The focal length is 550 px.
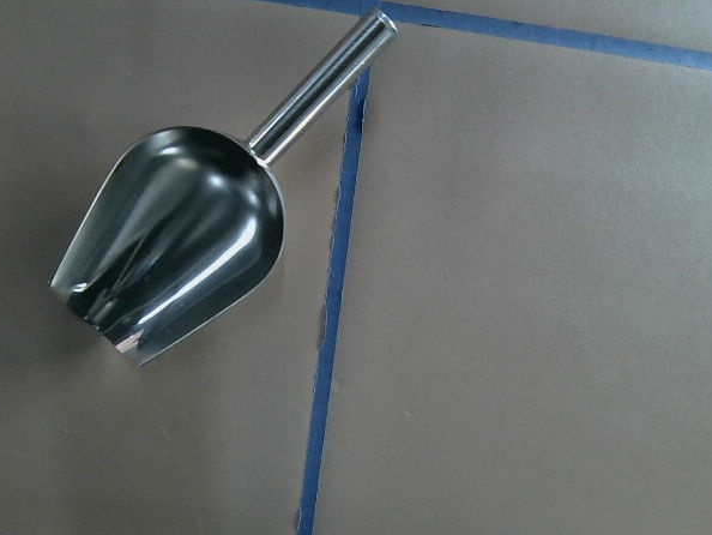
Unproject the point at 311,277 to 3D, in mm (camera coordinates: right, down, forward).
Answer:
(-28, 6, 340)

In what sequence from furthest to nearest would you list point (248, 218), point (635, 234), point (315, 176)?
1. point (635, 234)
2. point (315, 176)
3. point (248, 218)

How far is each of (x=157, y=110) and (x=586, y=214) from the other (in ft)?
0.88

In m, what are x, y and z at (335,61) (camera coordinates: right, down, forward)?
(-0.010, -0.102, 0.276)

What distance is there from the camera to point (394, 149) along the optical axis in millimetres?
334

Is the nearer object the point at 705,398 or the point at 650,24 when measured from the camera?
the point at 650,24

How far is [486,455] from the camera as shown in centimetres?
36.4

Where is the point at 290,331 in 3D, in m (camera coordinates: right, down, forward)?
(-0.041, 0.040, 0.343)

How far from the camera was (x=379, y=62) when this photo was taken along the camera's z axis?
0.33 metres

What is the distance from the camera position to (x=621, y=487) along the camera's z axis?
0.38 meters

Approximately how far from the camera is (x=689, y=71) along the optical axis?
34.3 cm

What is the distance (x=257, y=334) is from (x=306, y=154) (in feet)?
0.37

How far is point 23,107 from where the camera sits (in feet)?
1.03

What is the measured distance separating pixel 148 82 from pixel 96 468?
23.8 centimetres

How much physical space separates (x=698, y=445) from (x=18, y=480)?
0.44 meters

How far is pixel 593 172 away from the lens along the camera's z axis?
34.6 cm

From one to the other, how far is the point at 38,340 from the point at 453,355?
254mm

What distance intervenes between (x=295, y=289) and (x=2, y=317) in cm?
17.5

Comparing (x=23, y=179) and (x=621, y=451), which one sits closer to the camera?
(x=23, y=179)

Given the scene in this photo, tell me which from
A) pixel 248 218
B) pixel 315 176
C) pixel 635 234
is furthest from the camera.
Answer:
pixel 635 234

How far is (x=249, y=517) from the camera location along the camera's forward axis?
356 mm

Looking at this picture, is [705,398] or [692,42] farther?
[705,398]

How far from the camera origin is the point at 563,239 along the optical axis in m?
0.35
